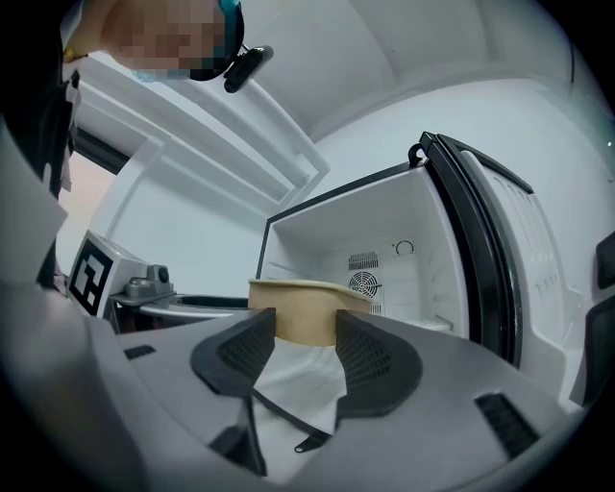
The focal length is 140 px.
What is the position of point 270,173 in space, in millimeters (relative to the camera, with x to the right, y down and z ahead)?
(-291, -527, 1041)

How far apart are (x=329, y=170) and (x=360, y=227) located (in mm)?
750

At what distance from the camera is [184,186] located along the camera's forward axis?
26.89 inches

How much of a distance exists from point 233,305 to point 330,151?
1.233 meters

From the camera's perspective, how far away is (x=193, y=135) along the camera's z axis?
0.692m

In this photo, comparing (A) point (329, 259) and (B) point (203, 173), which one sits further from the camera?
(B) point (203, 173)

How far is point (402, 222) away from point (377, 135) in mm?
853

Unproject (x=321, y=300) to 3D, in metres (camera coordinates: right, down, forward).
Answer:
(0.011, 0.048, 0.113)

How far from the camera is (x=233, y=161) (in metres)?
0.915

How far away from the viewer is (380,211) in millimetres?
302

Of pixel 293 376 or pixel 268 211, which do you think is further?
pixel 268 211

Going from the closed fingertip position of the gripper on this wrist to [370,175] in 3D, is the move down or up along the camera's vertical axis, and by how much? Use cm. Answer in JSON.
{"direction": "up", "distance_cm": 17.9}

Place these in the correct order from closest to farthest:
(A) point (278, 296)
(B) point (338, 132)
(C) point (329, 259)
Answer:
(A) point (278, 296) → (C) point (329, 259) → (B) point (338, 132)

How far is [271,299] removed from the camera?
0.395 feet

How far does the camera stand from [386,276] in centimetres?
35.6

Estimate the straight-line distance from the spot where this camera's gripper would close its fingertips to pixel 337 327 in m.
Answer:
0.036

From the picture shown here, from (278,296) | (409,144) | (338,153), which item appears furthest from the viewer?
(338,153)

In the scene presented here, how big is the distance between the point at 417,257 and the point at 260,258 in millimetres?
411

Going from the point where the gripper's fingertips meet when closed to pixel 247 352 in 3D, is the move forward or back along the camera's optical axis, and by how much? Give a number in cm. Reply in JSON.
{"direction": "back", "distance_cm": 3.0}

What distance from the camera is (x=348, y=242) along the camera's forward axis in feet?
1.489

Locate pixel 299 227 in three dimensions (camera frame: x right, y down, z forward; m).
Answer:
(-0.025, -0.040, 0.397)

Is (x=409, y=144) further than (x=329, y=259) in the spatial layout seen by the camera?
Yes

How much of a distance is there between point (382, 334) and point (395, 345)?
11 millimetres

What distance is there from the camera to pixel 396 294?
1.067 ft

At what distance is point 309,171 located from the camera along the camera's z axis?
1101 millimetres

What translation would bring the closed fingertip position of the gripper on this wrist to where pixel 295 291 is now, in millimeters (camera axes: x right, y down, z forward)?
(-4, -12, 9)

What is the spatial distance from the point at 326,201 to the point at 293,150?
122.7cm
